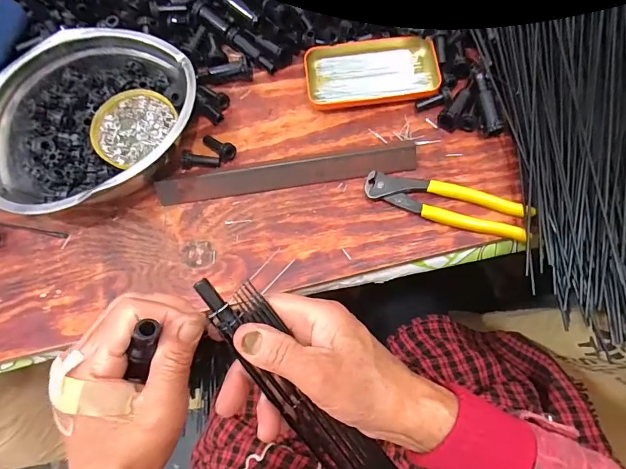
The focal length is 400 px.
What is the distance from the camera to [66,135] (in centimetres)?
45.3

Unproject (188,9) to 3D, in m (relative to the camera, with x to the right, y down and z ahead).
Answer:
(-0.142, -0.260, 0.480)

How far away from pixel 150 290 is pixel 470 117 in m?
0.369

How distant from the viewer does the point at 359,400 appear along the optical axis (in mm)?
231

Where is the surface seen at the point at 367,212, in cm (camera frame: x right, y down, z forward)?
(5.6, -2.2, 40.6)

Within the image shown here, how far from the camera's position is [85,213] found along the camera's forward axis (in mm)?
447

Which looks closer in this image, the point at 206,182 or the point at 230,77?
the point at 206,182

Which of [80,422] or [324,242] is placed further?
[324,242]

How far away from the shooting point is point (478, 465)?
24.2cm

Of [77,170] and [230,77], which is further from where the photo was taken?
[230,77]

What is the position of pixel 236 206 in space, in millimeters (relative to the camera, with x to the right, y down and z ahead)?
(-77, -30, 426)

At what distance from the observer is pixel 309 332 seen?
0.855ft

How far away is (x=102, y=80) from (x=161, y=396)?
0.363m

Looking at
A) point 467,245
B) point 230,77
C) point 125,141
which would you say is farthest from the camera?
point 230,77

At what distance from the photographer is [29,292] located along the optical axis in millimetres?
426

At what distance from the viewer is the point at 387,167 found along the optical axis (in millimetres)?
415

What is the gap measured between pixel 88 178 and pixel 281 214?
0.199 metres

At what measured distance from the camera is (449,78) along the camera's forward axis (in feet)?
1.393

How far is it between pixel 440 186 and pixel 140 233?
0.310 meters

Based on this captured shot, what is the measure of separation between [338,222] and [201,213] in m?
0.142

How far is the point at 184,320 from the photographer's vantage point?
0.252 meters

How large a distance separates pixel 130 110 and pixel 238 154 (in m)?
0.117

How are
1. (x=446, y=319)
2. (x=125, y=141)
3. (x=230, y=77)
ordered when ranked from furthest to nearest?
(x=446, y=319) → (x=230, y=77) → (x=125, y=141)
